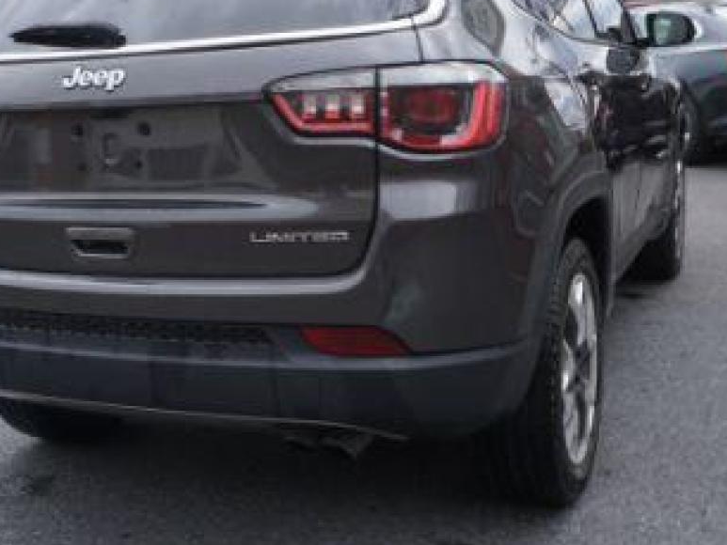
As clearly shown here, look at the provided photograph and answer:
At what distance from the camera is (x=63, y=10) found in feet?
10.6

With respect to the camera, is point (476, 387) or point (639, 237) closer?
point (476, 387)

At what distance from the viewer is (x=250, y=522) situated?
11.5 ft

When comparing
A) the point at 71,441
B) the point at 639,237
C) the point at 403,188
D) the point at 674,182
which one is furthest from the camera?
the point at 674,182

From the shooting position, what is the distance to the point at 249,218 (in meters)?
2.81

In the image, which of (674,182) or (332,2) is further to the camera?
(674,182)

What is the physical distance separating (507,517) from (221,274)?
122 cm

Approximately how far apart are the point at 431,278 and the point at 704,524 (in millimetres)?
1244

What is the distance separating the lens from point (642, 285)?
632 centimetres

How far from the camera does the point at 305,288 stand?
2.78 metres

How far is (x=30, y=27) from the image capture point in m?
3.24

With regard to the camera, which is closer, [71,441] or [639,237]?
[71,441]

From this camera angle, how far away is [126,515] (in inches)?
141

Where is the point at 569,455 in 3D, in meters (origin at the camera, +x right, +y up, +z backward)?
(0.60, -0.53, -3.42)

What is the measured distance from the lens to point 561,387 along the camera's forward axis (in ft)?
10.7

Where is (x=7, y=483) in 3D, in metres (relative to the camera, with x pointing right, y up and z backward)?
(-1.20, -0.71, -3.85)

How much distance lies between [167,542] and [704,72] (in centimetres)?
811

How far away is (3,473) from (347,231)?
187cm

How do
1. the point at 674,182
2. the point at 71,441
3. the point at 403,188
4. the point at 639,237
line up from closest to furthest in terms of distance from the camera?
the point at 403,188
the point at 71,441
the point at 639,237
the point at 674,182

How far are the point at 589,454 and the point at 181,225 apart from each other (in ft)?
5.00

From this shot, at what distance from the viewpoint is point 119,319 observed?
298cm

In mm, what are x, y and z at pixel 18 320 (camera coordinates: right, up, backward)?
(-955, -134, -3150)

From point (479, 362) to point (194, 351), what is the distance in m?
0.71
